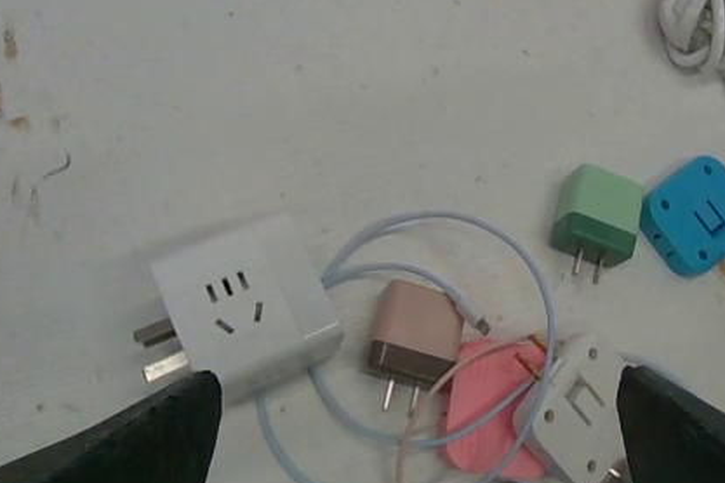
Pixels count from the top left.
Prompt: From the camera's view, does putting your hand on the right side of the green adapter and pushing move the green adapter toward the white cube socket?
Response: yes

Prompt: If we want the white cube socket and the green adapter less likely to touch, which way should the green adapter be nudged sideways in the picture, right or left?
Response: right

